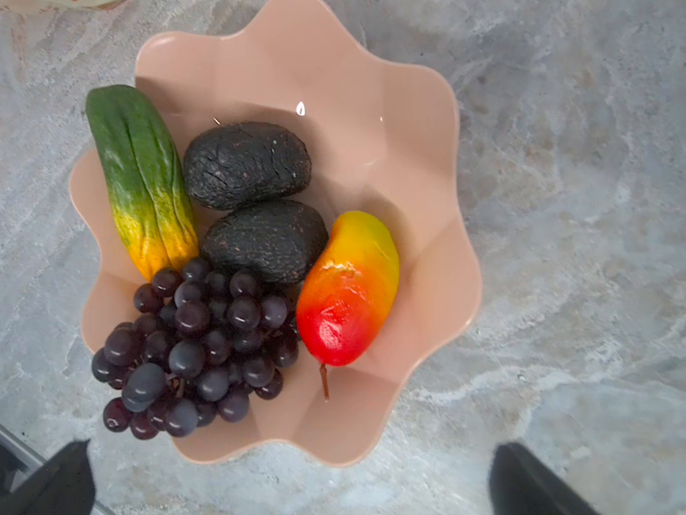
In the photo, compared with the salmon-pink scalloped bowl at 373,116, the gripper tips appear lower.
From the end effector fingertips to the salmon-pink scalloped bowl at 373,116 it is 20.0 cm.
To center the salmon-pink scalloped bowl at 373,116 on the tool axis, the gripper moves 4.3 cm right and 2.7 cm up.
